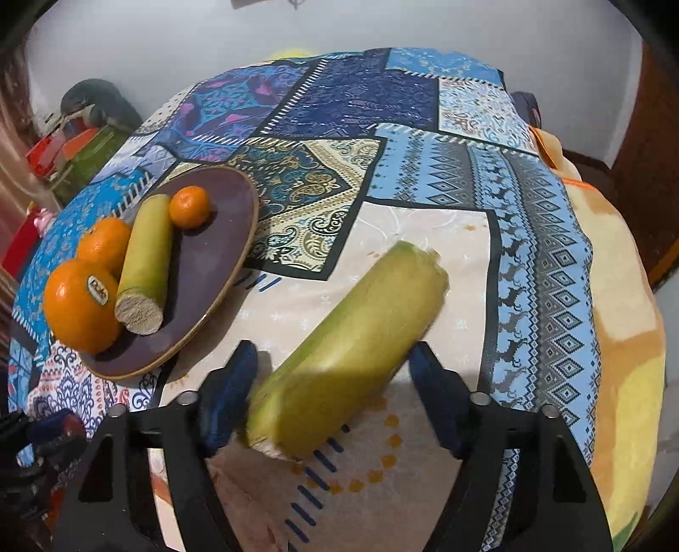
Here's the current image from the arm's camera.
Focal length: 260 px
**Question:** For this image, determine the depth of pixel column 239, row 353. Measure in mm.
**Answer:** 100 mm

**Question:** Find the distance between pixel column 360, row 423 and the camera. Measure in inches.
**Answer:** 4.1 in

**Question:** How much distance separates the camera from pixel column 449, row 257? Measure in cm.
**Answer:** 13.6 cm

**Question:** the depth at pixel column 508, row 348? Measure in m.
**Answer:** 0.108 m

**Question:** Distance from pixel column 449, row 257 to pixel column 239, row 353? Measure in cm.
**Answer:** 11.7 cm

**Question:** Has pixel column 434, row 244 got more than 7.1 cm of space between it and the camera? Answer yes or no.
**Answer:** Yes

